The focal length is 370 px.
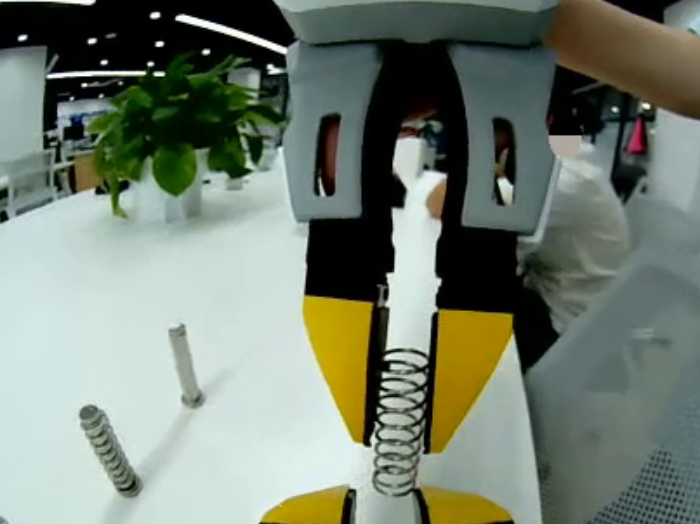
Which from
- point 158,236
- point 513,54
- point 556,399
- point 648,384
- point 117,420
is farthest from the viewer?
point 158,236

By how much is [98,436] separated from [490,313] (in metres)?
0.177

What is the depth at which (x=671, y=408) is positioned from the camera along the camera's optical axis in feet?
0.465

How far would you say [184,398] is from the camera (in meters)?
0.219

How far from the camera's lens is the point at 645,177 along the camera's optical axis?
2013 millimetres

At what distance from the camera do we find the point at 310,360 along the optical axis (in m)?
0.284

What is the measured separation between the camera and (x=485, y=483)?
0.577 feet

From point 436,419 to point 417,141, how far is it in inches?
55.41

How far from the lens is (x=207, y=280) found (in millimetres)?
406

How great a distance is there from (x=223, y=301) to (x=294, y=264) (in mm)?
126

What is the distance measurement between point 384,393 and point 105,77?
22.426 feet

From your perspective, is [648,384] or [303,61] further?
[648,384]

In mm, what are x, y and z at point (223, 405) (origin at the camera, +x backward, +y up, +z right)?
(-226, -94, -88)

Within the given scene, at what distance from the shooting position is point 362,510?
0.522 feet

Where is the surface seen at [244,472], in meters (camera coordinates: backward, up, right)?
(-0.176, -0.116, -0.062)

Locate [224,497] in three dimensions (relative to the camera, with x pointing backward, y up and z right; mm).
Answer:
(-158, -121, -70)

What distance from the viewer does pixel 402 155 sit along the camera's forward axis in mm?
1367

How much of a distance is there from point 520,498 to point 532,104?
7.91 inches

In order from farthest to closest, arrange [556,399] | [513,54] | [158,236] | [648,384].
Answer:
[158,236] → [556,399] → [648,384] → [513,54]

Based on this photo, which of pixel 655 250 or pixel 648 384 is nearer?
pixel 648 384

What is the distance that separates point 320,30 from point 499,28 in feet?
0.170

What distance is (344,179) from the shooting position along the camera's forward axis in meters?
0.106
